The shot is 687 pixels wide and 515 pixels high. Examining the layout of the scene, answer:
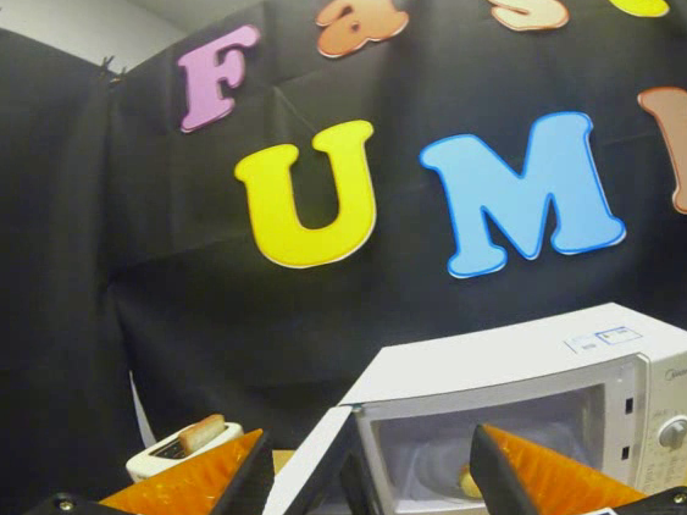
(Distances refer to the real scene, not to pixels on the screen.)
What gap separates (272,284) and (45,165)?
0.69 meters

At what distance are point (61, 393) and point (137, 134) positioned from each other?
2.624 feet

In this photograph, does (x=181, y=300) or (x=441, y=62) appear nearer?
(x=441, y=62)

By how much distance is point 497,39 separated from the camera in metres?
0.69

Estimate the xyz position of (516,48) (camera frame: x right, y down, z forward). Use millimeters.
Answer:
(354, -518, 679)

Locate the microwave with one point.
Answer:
(557, 408)

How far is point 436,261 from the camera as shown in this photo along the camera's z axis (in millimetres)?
728

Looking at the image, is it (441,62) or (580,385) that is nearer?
(580,385)

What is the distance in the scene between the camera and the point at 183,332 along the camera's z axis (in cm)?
87.0

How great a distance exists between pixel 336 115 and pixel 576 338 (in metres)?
0.68

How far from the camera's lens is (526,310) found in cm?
66.4

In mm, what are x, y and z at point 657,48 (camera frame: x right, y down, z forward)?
(676, -556, 550)

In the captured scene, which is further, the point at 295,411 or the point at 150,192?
the point at 150,192

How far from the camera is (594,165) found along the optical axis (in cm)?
62.0

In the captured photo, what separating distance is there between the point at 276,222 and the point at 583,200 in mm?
614

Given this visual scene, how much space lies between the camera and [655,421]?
277mm

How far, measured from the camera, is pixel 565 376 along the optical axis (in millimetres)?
323

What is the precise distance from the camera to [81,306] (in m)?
0.81

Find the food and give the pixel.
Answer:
[467,486]
